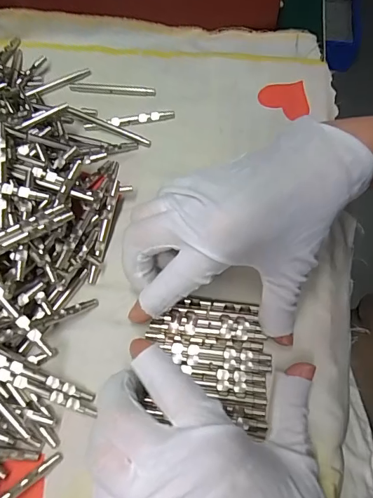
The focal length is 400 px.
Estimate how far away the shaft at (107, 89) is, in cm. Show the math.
Edge pixels: (69, 87), (155, 92)
Physical span ≈ 6.8 cm
Apparent span = √((155 − 69)² + (92 − 87)²) = 86 px
Depth = focal length × physical span ÷ apparent span = 400 × 6.8 ÷ 86 = 31.6 cm
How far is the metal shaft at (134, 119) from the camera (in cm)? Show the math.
Edge pixels: (83, 127), (174, 114)
Physical span ≈ 6.9 cm
Apparent span = √((174 − 83)² + (127 − 114)²) = 92 px
Depth = focal length × physical span ÷ apparent span = 400 × 6.9 ÷ 92 = 30.0 cm
